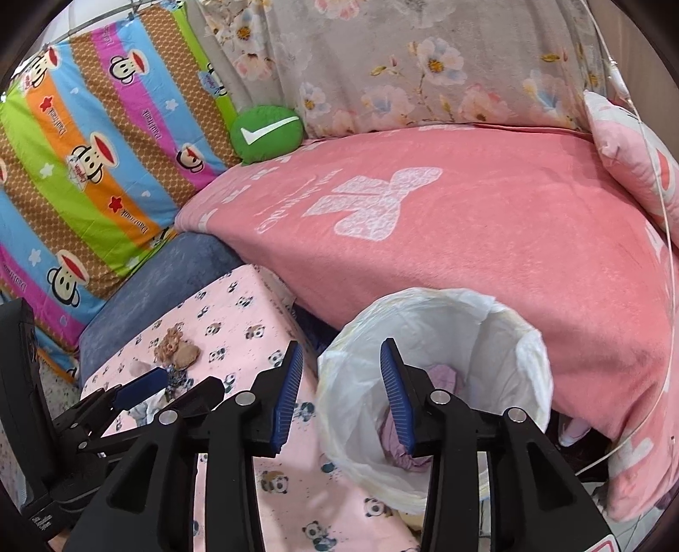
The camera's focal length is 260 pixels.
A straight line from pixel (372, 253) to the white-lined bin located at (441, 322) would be 135 mm long.
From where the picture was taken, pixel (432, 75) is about 588 mm away.
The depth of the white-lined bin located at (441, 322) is 328 mm.
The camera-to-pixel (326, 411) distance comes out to 245 mm.
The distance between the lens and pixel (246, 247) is 622 mm.
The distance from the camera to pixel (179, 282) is 691 mm.
